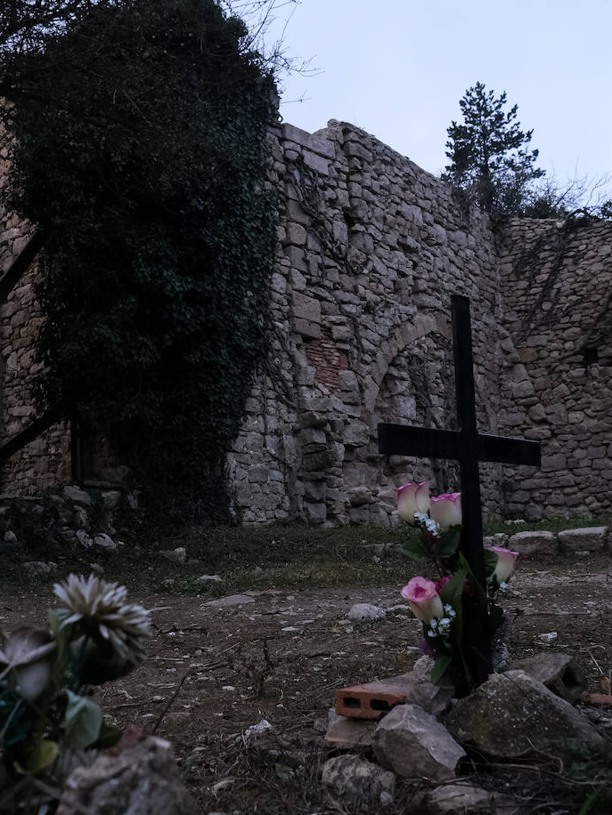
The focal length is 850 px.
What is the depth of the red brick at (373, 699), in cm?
228.5
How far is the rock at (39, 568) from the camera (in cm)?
706.2
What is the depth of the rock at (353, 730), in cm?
227.0
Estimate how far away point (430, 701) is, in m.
2.297
